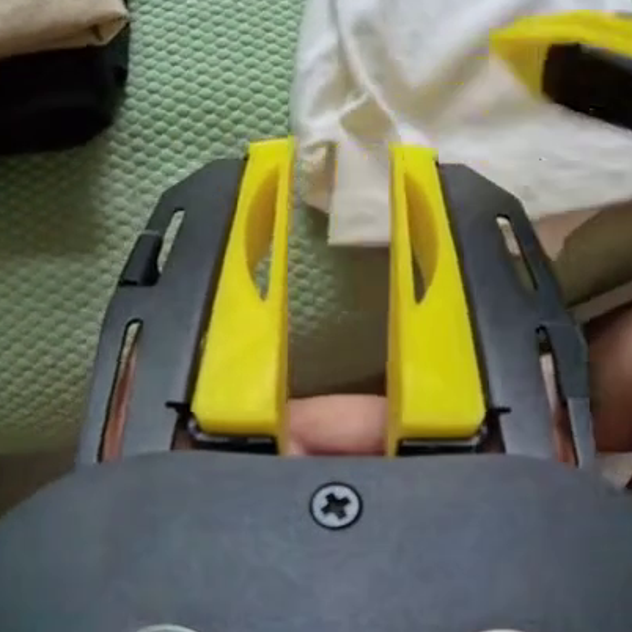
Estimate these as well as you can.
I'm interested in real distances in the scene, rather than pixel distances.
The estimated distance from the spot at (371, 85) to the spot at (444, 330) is 7.0 inches.
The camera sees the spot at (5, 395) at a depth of 8.5 inches.
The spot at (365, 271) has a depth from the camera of 9.3 inches.
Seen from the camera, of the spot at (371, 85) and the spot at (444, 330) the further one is the spot at (371, 85).
